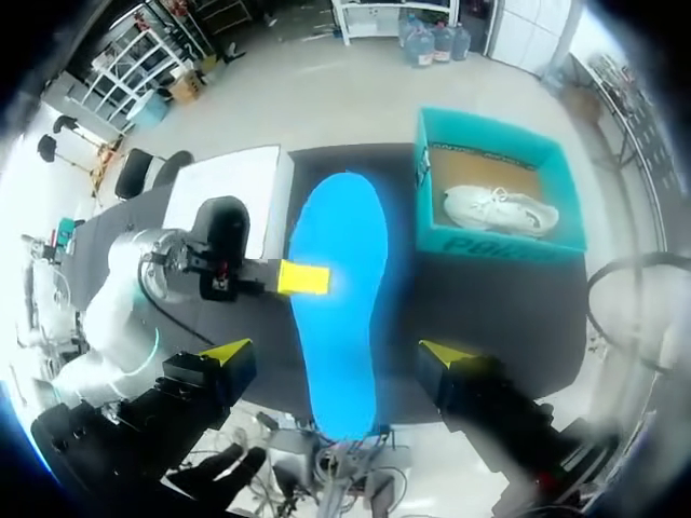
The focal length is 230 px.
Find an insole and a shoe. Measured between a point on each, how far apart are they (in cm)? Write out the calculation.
Insole: pixel (339, 234), depth ≈ 20.0 cm
Shoe: pixel (476, 207), depth ≈ 39.7 cm
Gap across the image ≈ 29.5 cm
Depth gap = 39.7 - 20.0 = 19.7 cm
Total distance = √(gap across the image² + depth gap²) = √(29.5² + 19.7²) = 35.5 cm
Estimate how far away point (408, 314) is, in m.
0.47
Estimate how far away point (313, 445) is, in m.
0.98
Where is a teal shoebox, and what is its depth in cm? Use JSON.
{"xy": [461, 148], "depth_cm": 48.0}
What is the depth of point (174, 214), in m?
0.52
